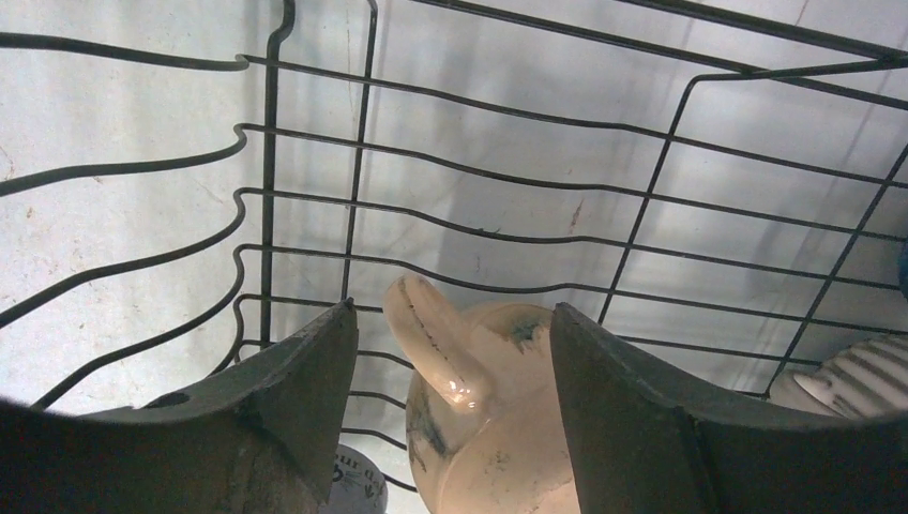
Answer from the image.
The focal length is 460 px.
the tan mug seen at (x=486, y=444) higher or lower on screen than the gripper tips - lower
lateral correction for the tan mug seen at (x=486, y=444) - right
